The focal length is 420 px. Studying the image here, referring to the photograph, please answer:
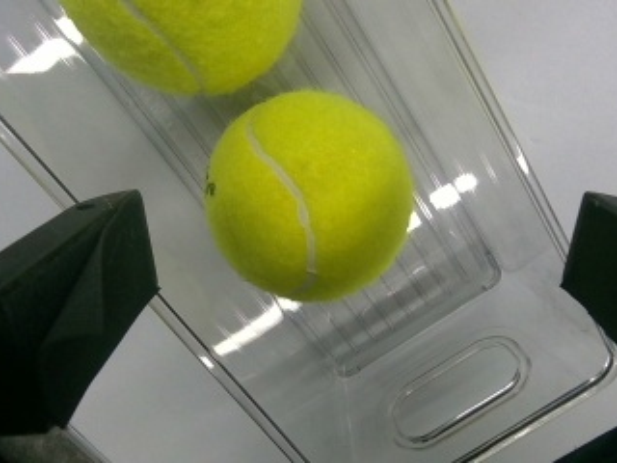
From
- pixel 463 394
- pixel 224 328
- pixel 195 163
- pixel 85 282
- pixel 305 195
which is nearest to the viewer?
pixel 85 282

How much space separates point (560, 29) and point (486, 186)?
6.7cm

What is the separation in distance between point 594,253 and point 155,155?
0.490 ft

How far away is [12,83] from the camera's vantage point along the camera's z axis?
158mm

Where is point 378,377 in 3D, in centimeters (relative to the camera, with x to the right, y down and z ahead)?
(3.2, 6.6, 18.8)

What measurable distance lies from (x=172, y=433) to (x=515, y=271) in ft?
0.59

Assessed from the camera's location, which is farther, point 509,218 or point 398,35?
point 509,218

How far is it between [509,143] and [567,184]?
34 millimetres

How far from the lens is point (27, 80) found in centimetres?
15.8

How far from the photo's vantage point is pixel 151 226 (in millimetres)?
174

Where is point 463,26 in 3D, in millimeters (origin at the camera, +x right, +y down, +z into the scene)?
(60, -79, 155)

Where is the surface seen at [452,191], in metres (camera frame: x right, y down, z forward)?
(0.061, -0.017, 0.173)

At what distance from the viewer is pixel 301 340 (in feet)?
0.62

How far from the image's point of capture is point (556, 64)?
160mm

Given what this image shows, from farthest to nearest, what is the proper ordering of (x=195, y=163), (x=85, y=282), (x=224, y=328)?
1. (x=224, y=328)
2. (x=195, y=163)
3. (x=85, y=282)

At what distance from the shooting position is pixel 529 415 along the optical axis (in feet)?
0.41

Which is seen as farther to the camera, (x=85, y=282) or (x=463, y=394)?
(x=463, y=394)

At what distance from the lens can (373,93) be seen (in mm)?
161

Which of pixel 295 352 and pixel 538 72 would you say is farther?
pixel 295 352

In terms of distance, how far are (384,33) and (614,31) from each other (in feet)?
0.31

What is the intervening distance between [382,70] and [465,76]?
3.4 cm

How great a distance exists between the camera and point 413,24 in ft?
0.51

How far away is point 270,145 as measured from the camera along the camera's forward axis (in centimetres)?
11.0
